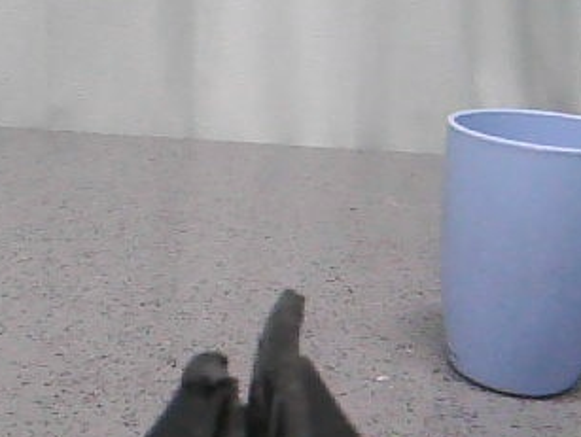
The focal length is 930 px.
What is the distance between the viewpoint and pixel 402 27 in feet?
2.516

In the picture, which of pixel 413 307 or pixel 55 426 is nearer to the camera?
pixel 55 426

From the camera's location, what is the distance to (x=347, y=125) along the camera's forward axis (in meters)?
0.794

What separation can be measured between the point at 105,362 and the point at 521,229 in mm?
173

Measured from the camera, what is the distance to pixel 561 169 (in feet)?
1.103

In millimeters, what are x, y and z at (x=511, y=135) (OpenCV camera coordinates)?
(96, -36, 405)

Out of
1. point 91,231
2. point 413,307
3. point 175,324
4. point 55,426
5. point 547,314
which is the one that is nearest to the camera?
point 55,426

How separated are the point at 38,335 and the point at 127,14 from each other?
1.350 feet

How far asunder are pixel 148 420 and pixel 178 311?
0.103 m

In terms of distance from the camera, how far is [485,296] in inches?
14.44

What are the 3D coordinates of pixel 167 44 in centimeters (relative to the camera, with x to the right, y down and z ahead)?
(-10.1, -14.3, 75.9)

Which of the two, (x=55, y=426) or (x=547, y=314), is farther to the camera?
(x=547, y=314)

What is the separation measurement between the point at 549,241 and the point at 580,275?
2.0 centimetres

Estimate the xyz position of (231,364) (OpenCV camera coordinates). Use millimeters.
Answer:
(-24, 61, 386)

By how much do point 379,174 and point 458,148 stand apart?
36.2 cm

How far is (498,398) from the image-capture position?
1.242ft

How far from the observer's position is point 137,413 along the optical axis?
342 mm

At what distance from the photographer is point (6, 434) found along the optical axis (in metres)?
0.321

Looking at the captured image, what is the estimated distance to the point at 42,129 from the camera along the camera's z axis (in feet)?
2.554

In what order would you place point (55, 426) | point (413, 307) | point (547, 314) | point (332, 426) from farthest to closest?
point (413, 307), point (547, 314), point (55, 426), point (332, 426)

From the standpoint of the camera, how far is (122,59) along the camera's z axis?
2.497 ft

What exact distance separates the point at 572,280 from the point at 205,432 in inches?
11.12

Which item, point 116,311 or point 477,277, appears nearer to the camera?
point 477,277
